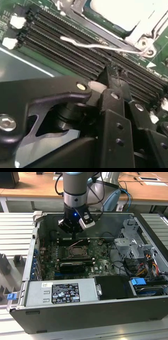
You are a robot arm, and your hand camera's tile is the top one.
Question: Say the depth of the socket at <130, 0>.
1: 42mm
2: 322mm
3: 163mm
4: 83mm
Answer: 3: 163mm

Question: For this image, determine the depth of the spot at pixel <45, 47>.
1: 115mm
2: 200mm
Answer: 2: 200mm

Question: Please tell me the depth of the spot at pixel <28, 13> as seen from the camera.
1: 387mm
2: 258mm
3: 172mm
4: 581mm
Answer: 3: 172mm

Question: What's the straight distance from the socket at <130, 0> over to the spot at pixel <28, 13>?
1: 76mm
2: 19mm
3: 155mm
4: 38mm
Answer: 1: 76mm

Question: the spot at pixel <73, 44> further than 270mm from cam
1: No
2: Yes
Answer: 1: No

